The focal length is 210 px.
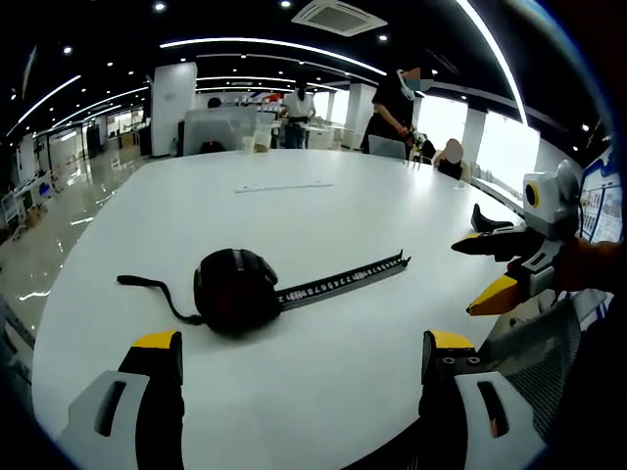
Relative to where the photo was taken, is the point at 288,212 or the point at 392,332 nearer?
the point at 392,332

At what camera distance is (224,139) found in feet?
3.339

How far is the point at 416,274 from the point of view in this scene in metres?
0.333

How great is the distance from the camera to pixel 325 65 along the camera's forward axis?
4.129m

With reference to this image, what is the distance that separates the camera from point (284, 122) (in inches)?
105.46

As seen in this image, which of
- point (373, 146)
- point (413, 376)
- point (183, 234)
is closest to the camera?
point (413, 376)

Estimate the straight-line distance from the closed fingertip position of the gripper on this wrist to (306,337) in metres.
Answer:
0.120

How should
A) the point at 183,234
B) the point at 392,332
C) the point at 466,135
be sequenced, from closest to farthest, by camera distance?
the point at 392,332 → the point at 183,234 → the point at 466,135

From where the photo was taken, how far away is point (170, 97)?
3.170 metres

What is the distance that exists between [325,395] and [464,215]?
827mm

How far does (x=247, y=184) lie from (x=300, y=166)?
0.304 m

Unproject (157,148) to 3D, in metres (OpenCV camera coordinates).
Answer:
(-3.646, -2.167, 3.620)

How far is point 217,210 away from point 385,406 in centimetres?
47.7

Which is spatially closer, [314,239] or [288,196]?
[314,239]

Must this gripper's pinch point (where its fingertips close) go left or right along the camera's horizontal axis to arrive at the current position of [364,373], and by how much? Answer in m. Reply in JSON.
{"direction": "right", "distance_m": 0.058}

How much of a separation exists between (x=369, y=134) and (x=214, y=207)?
1.542 m

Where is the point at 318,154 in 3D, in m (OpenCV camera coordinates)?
(0.055, -0.483, 1.115)

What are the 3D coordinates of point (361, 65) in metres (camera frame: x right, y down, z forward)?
(1.359, -4.561, 3.883)

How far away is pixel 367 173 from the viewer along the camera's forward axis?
2.909 feet

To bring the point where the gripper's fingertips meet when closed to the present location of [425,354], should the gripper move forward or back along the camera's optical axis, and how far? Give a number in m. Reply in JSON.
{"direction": "back", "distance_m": 0.026}

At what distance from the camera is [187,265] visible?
284 millimetres

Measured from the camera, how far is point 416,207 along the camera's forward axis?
0.623m

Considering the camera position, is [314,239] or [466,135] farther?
[466,135]

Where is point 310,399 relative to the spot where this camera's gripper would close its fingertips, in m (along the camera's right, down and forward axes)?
(-0.003, 0.100, 0.044)

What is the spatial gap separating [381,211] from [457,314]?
353 millimetres

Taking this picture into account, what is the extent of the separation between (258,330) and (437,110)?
692.7 cm

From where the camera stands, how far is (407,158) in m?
1.578
